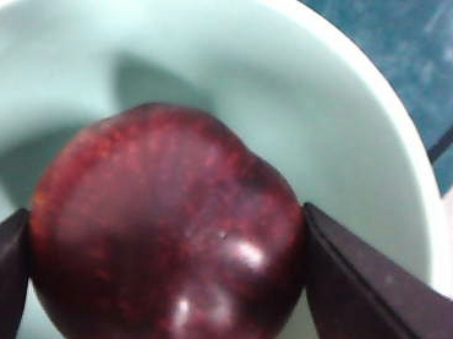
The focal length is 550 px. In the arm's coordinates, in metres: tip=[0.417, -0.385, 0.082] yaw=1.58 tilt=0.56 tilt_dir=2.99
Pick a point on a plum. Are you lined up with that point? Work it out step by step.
Plum: at (168, 240)
Spot straight below the gripper: (172, 222)
Error right in the picture ≈ -0.003 m
Error up in the picture ≈ -0.002 m
Picture right, in the arm's axes = (cos(yaw), sin(yaw)) = (cos(1.58), sin(1.58)) = (-0.009, 1.000)
Picture up, in the arm's axes = (-sin(yaw), cos(yaw)) = (-1.000, -0.009)
Move = error right × picture right + error up × picture up = -0.003 × (-0.009, 1.000) + (-0.002) × (-1.000, -0.009) = (0.002, -0.003) m
New position = tip + move = (0.417, -0.385) + (0.002, -0.003) = (0.419, -0.388) m
Distance to move = √(0.002² + (-0.003)²) = 0.004 m
Lined up (within 0.02 m)? 0.004 < 0.02, so yes
